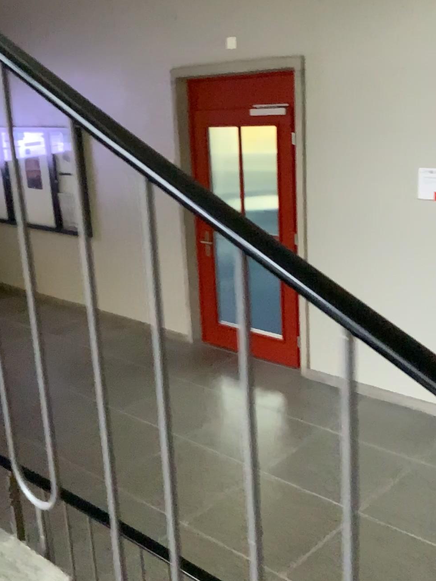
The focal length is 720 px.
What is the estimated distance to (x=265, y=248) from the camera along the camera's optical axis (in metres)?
0.83

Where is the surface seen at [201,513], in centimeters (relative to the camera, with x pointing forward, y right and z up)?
(384, -9, -119)

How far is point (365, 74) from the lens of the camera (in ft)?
15.8

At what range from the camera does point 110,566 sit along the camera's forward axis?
7.94ft

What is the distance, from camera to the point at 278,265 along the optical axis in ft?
2.64

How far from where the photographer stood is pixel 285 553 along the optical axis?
11.4 feet

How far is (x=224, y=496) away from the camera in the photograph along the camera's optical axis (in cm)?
392

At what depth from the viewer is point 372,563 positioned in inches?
142

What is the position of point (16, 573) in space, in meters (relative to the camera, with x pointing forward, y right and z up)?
(1.25, -0.35, -0.50)

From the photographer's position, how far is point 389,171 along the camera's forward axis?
4.87 metres

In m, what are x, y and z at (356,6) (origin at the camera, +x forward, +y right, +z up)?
(4.76, 0.91, 1.88)

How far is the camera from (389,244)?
4993mm
